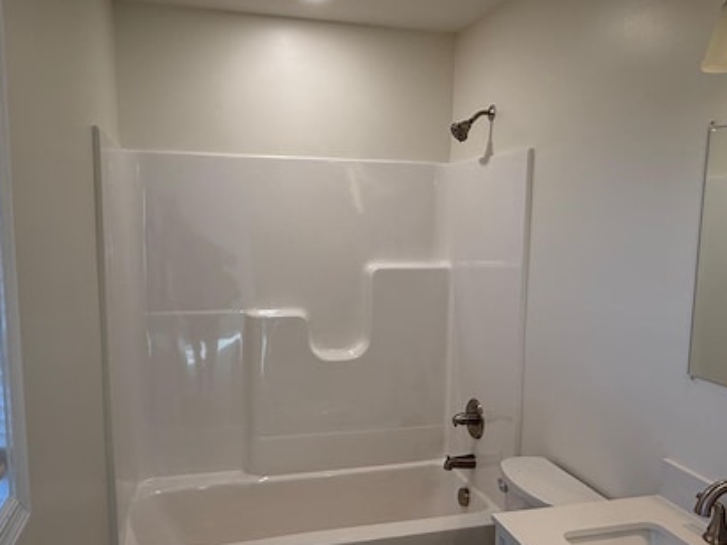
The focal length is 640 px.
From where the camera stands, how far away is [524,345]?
2571mm

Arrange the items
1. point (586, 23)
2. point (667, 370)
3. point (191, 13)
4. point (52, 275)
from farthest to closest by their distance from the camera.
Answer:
point (191, 13) → point (586, 23) → point (667, 370) → point (52, 275)

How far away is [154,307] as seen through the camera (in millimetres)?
2975

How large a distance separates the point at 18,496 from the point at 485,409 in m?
2.07

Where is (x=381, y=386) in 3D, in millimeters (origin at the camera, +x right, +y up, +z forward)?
(91, -581, 3236)

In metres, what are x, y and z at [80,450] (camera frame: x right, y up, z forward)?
(-0.79, -0.50, 1.80)

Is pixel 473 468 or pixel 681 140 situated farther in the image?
pixel 473 468

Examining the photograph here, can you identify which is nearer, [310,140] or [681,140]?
[681,140]

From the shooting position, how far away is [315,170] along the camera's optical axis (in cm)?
311

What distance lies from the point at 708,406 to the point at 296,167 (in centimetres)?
207

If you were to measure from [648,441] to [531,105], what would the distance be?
1.35 meters

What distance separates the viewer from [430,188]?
3.27 metres

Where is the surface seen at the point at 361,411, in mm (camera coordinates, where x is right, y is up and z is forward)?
(-8, -703, 3218)

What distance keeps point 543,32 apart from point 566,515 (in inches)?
68.1

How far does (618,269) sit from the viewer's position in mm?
2005

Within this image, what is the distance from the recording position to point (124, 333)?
2673 millimetres

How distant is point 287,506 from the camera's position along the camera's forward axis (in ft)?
10.0

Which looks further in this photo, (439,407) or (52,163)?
(439,407)

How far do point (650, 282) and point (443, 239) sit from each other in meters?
1.49

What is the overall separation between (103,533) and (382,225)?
182 cm

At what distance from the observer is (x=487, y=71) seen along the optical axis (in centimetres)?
292

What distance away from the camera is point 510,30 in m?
2.70

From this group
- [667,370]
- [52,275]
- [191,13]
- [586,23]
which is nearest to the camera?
[52,275]
